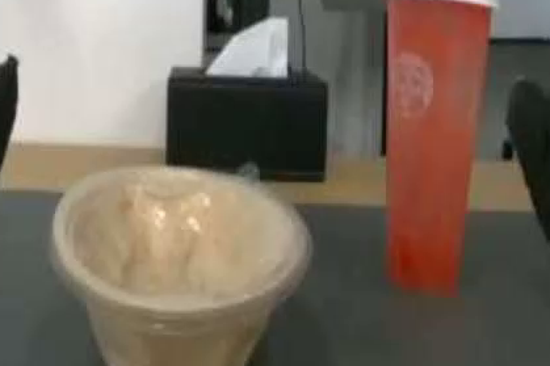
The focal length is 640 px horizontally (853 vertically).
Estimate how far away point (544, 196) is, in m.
0.111
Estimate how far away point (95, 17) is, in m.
0.921
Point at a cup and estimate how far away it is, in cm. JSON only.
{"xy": [443, 4], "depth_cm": 45.5}
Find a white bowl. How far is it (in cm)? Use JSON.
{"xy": [180, 260], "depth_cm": 45.1}
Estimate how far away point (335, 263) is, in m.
0.544
